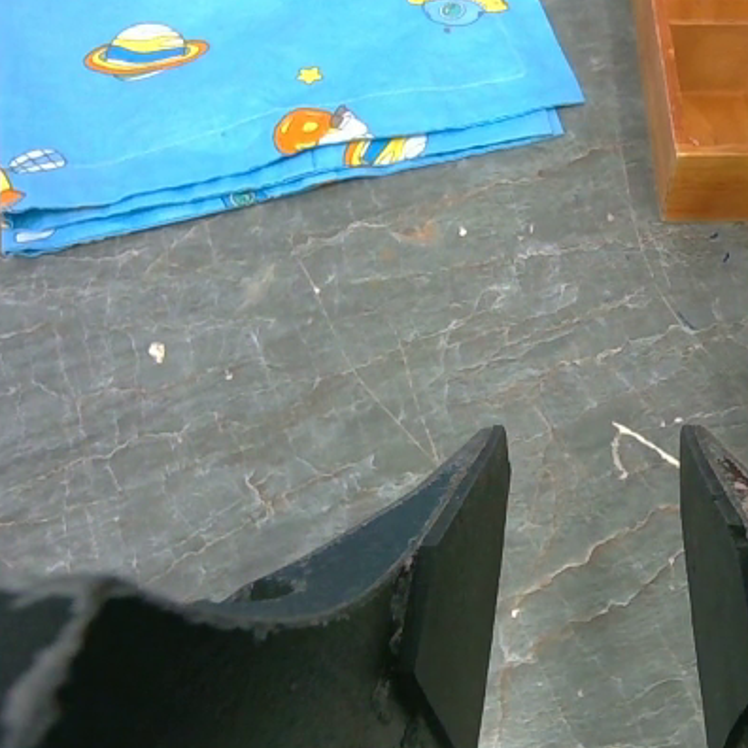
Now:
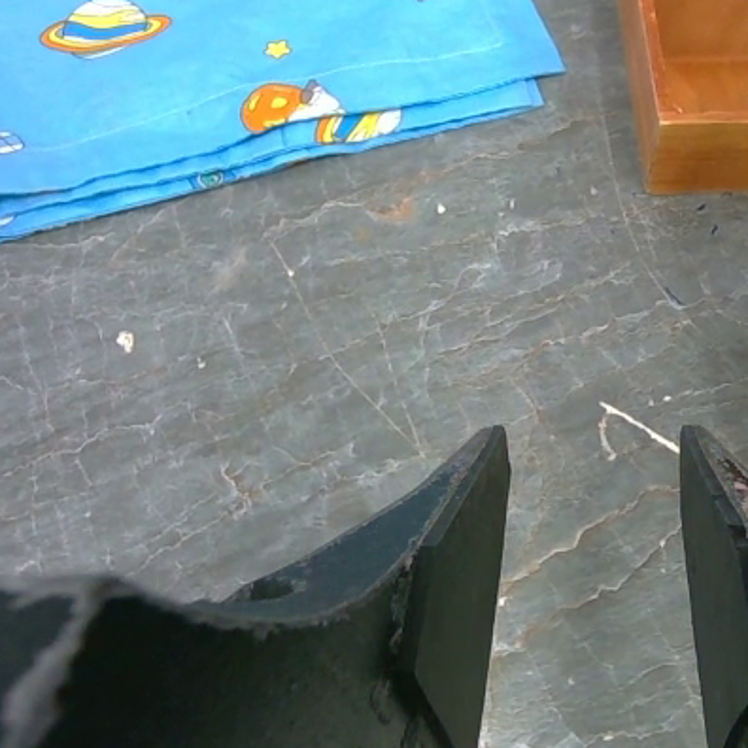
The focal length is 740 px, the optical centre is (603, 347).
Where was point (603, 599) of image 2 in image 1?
[613, 614]
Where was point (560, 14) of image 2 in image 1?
[580, 47]
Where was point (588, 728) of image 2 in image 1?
[596, 739]
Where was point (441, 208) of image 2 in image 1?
[462, 231]
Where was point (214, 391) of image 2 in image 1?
[241, 402]
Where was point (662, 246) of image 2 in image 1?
[675, 272]
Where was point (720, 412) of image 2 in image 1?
[729, 435]
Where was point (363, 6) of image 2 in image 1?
[392, 36]
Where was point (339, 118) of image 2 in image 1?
[366, 142]
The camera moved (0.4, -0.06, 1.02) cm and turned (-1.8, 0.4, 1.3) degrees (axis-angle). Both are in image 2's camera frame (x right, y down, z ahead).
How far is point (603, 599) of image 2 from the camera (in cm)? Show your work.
In image 1: (613, 614)
Lens distortion: small
Corrected for the turn = (613, 614) rotated by (1.8, -0.4, -1.3) degrees = (613, 588)
Shift in y = 588 - 599 = -11 px
Pixels from centre = 588 - 347 = 241 px
Depth = (focal length × move down - pixels from centre × move ahead) / shift = (740 × (-0.06) - 241 × 1.02) / (-11) = (-44.4 - 245.82) / (-11) = -290.22 / (-11) = 26.4 cm
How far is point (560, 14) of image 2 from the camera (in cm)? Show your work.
In image 1: (580, 47)
Lens distortion: small
Corrected for the turn = (580, 47) rotated by (1.8, -0.4, -1.3) degrees = (567, 20)
Shift in x = 567 - 560 = 7 px, too small to triangulate
Depth ≈ 40.3 cm
